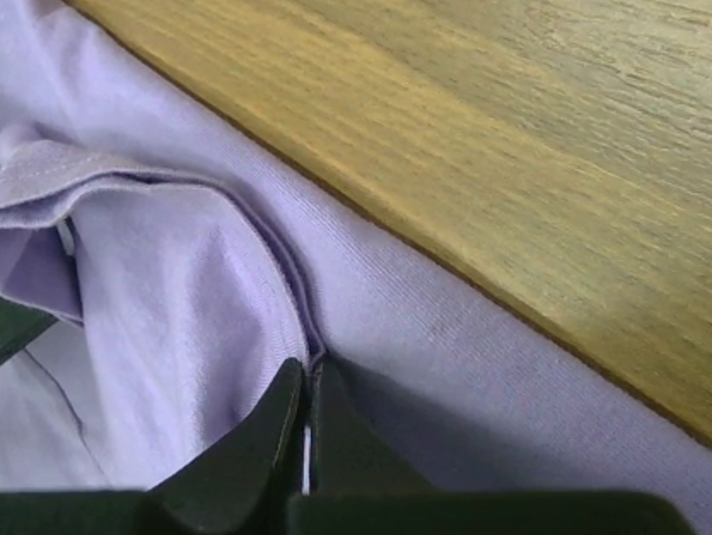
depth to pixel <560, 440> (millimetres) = 113
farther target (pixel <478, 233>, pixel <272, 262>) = pixel <272, 262>
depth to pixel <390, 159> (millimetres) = 138
